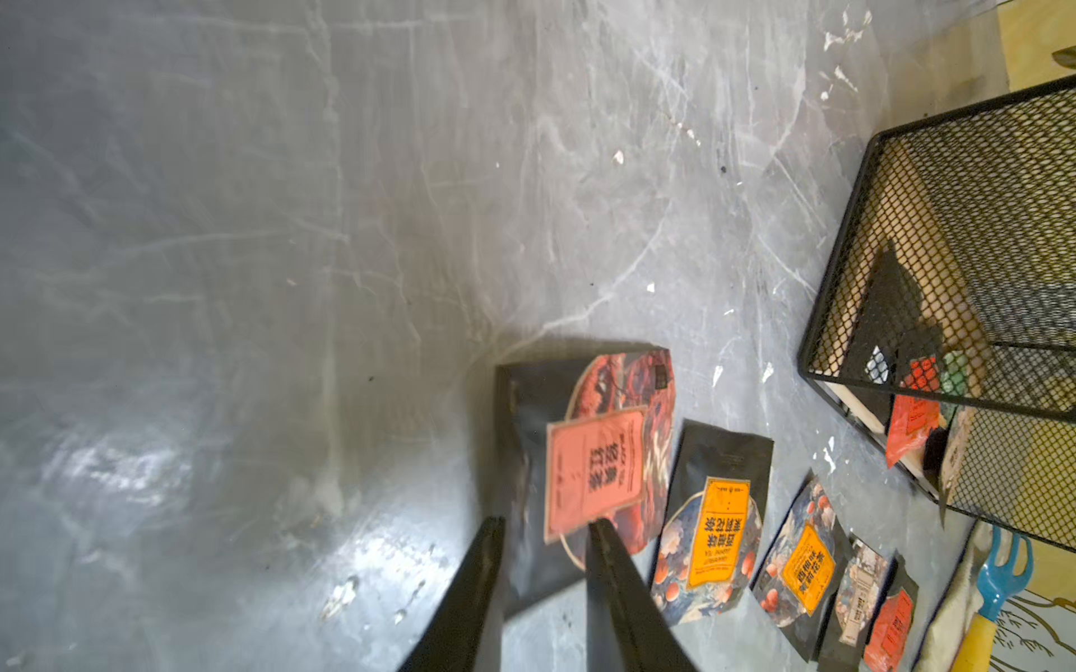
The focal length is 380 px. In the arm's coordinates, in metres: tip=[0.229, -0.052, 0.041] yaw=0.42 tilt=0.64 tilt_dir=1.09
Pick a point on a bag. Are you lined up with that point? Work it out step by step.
Bag: pixel (712, 533)
Going straight down, the gripper lands at: (484, 475)
Offset right in the image ≈ 0.117 m
Offset up in the image ≈ -0.054 m
Image right, in the arm's axes = (cos(yaw), sin(yaw)) = (cos(0.42), sin(0.42)) = (0.913, 0.408)
Image up, in the arm's axes = (-sin(yaw), cos(yaw)) = (-0.408, 0.913)
Move = offset right × image right + offset up × image up = 0.117 × (0.913, 0.408) + (-0.054) × (-0.408, 0.913) = (0.129, -0.002) m
Goal = tip + move = (0.229, -0.052) + (0.129, -0.002) = (0.358, -0.054) m
Distance to move = √(0.129² + (-0.002)²) = 0.129 m
Lined up (within 0.02 m)? 0.129 ≥ 0.02, so no
